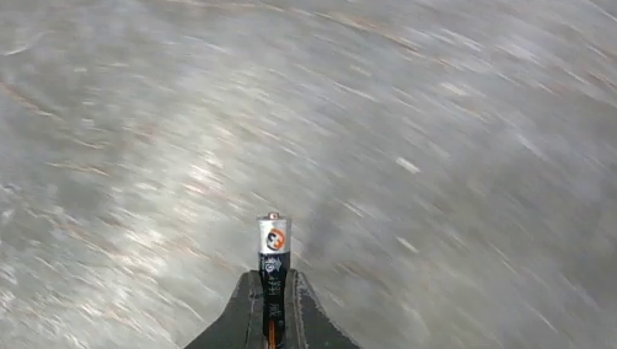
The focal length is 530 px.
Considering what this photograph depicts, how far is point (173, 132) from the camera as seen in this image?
0.182 meters

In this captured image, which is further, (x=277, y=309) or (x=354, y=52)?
(x=354, y=52)

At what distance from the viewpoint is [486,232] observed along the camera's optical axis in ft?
0.569

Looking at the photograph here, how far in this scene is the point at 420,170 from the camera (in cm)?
17.5

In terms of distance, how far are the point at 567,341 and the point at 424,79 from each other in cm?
9.6

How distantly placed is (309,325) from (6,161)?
14.5 cm

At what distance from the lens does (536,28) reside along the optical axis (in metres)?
0.171

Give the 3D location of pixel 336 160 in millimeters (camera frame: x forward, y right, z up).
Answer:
(177, 9, 4)

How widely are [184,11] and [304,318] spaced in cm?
12.1

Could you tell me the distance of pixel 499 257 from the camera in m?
0.173

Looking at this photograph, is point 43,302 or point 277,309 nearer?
point 277,309

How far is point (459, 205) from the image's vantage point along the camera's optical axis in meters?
0.174

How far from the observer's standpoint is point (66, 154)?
186 mm

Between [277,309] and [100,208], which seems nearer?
[277,309]

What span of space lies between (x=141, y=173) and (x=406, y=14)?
10.2 cm

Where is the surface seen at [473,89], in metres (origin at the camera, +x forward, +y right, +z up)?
(0.173, 0.052, 0.027)

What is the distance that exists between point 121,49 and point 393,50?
3.62 inches

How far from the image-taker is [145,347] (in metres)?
0.184

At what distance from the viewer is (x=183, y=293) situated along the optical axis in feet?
0.599

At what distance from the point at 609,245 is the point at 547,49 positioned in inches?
2.53

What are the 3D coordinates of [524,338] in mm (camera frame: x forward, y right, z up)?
(173, 70, -54)
